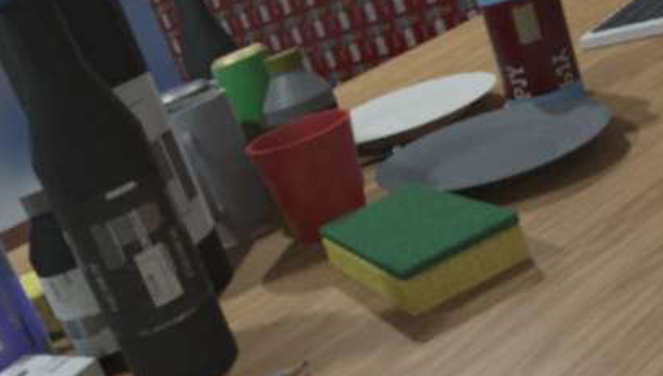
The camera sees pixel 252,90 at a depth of 0.620 m.
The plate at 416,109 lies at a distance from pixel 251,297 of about 0.375 m.
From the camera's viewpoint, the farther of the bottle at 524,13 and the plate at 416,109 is the plate.
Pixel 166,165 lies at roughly 0.456 m from the camera.
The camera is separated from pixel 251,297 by 0.458 m.
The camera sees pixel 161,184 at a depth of 0.356 m.
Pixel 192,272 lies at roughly 0.363 m from the camera.
